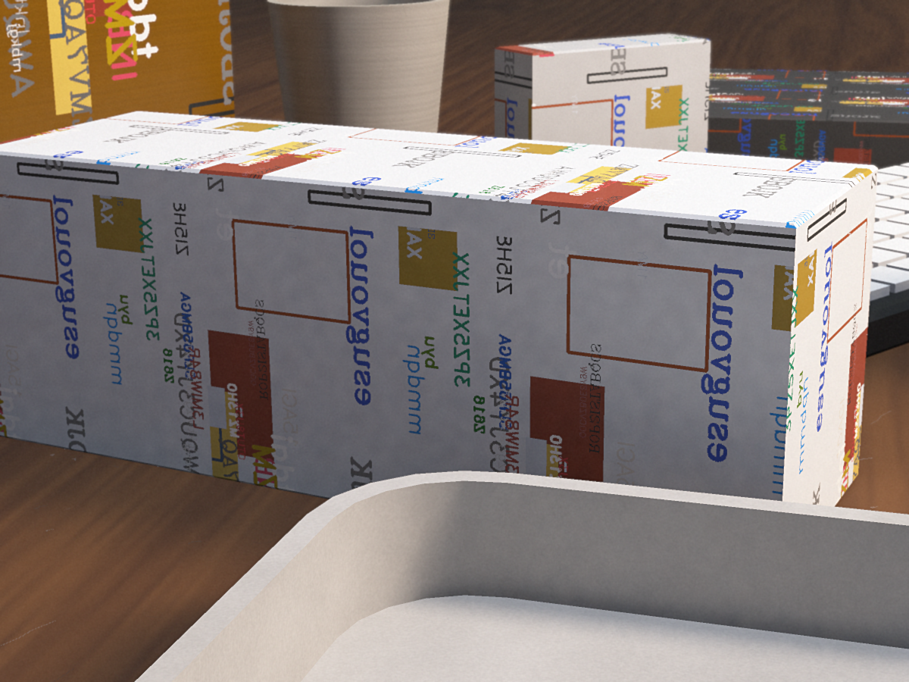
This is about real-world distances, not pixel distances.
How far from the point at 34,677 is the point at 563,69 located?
0.39 meters

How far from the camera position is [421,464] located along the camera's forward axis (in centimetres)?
36.7

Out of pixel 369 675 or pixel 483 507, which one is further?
pixel 483 507

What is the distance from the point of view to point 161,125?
436 millimetres

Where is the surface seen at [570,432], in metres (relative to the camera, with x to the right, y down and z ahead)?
(0.025, 0.020, 0.347)

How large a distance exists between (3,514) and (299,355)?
78 millimetres

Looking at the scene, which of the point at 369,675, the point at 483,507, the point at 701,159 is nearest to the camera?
the point at 369,675

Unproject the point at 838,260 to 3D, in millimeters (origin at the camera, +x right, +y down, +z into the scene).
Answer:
(82, -17, 348)

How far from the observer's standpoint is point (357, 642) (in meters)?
0.31

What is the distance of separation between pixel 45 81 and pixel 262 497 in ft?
0.65

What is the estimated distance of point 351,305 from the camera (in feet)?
1.20

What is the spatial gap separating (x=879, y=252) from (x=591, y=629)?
10.62 inches

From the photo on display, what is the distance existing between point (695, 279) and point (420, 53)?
282 millimetres

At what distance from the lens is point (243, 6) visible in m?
1.64

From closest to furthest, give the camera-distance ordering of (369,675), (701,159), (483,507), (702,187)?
(369,675), (483,507), (702,187), (701,159)

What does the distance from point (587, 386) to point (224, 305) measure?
9.2cm

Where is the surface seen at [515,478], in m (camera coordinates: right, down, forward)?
(0.012, 0.027, 0.319)

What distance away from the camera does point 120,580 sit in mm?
341

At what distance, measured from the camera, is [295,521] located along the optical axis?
1.214 feet

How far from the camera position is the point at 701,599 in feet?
1.02

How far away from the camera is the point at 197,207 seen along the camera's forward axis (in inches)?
14.84

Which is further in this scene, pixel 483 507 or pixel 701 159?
pixel 701 159
